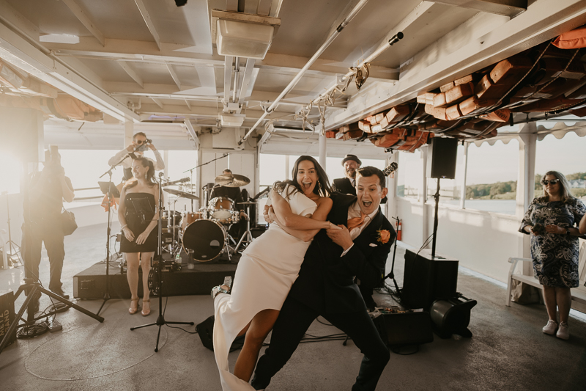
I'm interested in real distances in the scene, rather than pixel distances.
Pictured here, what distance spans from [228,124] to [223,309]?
4.87 metres

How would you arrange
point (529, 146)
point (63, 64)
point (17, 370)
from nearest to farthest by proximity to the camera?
point (17, 370)
point (63, 64)
point (529, 146)

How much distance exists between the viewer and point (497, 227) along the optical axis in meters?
6.18

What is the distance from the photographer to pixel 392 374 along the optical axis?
275cm

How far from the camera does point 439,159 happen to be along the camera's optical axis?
410 centimetres

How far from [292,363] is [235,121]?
4655 mm

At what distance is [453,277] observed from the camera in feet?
12.3

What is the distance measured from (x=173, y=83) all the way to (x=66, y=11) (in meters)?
2.37

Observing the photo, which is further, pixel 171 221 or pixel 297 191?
pixel 171 221

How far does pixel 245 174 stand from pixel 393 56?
776 centimetres

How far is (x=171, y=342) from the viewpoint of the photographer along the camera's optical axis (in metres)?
3.19

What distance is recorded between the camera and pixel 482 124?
3971 mm

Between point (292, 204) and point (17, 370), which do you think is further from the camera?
point (17, 370)

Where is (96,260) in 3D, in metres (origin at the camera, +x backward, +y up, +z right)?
(-6.51, -1.43, -4.36)

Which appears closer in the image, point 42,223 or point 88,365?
point 88,365

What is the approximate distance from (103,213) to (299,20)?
1238 cm

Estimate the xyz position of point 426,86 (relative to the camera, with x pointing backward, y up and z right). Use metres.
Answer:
(-3.19, 1.18, 1.45)

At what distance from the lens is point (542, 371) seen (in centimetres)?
285

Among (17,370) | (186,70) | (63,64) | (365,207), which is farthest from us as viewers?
(186,70)

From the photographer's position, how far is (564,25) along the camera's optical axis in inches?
70.6

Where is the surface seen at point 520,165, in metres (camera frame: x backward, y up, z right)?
(-5.53, 0.56, 4.27)

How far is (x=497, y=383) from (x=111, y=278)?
4899 mm

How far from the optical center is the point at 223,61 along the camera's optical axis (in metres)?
3.37
